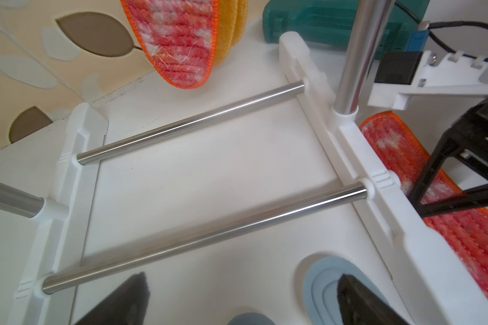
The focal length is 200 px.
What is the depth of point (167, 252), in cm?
21.9
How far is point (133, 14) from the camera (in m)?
0.219
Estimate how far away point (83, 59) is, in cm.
38.8
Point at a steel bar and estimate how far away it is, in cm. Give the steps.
Location: (65, 280)
Edges: (42, 287), (366, 189)
Size in the image = √((366 − 42)² + (287 − 189)²) = 338 px
Actual size ≈ 34.4 cm
Distance = focal length × actual size ÷ size in the image = 200 × 34.4 ÷ 338 = 20.4 cm
